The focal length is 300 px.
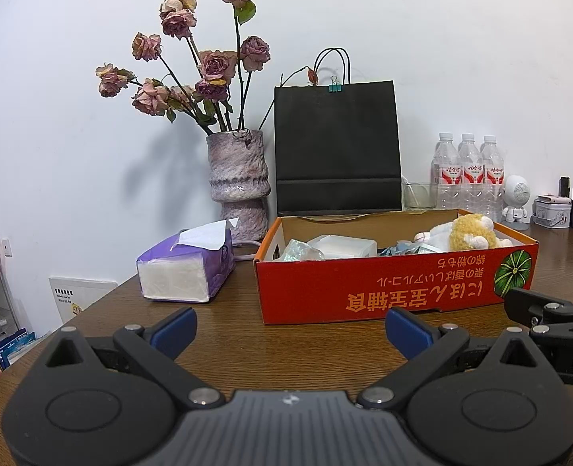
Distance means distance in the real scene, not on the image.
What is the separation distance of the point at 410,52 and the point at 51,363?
0.812m

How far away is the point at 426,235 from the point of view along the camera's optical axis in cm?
36.9

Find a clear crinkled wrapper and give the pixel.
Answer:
(300, 249)

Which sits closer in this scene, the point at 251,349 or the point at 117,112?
the point at 251,349

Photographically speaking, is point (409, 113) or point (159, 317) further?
point (409, 113)

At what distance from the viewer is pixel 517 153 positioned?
23.63 inches

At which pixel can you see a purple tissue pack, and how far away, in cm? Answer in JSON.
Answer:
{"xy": [186, 265], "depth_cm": 35.1}

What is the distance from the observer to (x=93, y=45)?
0.696 m

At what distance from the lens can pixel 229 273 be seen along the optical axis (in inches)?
17.69

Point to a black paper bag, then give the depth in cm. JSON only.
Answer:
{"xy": [336, 148], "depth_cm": 57.7}

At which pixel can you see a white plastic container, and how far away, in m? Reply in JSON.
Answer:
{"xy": [344, 246], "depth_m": 0.381}

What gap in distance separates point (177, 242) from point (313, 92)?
1.335 feet

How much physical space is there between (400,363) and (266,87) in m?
0.664

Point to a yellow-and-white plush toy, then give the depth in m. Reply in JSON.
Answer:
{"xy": [471, 231], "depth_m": 0.297}

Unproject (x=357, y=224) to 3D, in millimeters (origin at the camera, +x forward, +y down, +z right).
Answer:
(494, -15, 120)

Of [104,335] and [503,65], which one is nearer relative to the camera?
[104,335]

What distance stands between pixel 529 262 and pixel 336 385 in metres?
0.264

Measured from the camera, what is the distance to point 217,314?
0.334m

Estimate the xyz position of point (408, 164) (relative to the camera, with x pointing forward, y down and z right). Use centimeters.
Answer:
(66.4, -16.7, 29.5)

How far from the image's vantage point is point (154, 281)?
359mm

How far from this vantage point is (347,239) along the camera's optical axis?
0.408 meters

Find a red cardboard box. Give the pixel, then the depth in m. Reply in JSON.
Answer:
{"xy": [393, 287], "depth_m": 0.277}

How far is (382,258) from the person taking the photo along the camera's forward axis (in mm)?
269
